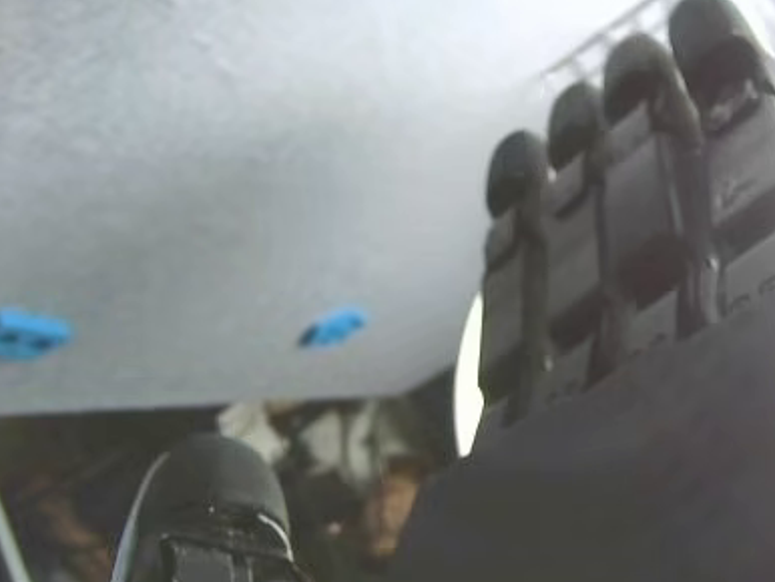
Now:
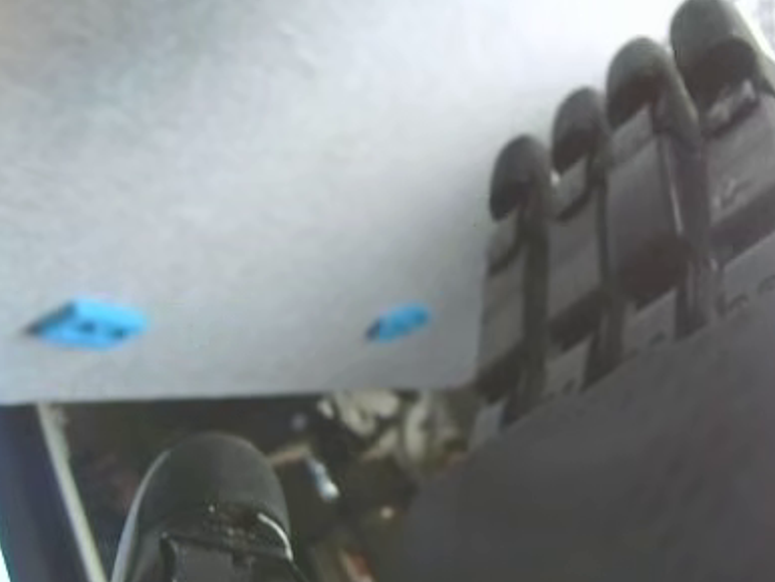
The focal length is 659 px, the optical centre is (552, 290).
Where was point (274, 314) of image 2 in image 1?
[204, 321]
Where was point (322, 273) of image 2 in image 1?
[252, 279]
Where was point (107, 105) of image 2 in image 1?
[24, 113]
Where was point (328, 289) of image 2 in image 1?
[259, 296]
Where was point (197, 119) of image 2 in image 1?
[117, 126]
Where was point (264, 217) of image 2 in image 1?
[189, 223]
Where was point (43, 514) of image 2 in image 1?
out of view
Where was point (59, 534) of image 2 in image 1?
out of view
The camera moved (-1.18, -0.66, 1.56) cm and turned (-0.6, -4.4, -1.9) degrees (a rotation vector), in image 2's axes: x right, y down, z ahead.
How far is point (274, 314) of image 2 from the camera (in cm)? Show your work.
In image 1: (204, 321)
Lens distortion: small
Without the rotation = (204, 321) rotated by (0.6, 4.4, 1.9) degrees = (266, 303)
Disparity in y = 303 - 314 = -11 px
Pixels from centre = 303 - 290 = 13 px
Depth = (focal length * move down - pixels from centre * move ahead) / disparity = (659 * (-0.66) - 13 * 1.56) / (-11) = (-434.94 - 20.28) / (-11) = -455.22 / (-11) = 41.4 cm
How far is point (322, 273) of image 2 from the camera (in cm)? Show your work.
In image 1: (252, 279)
Lens distortion: small
Without the rotation = (252, 279) rotated by (0.6, 4.4, 1.9) degrees = (312, 264)
Disparity in x = 312 - 322 = -10 px
Pixels from centre = 312 - 552 = -240 px
Depth = (focal length * move right - pixels from centre * move ahead) / disparity = (659 * (-1.18) - (-240) * 1.56) / (-10) = (-777.62 - (-374.4)) / (-10) = -403.22 / (-10) = 40.3 cm
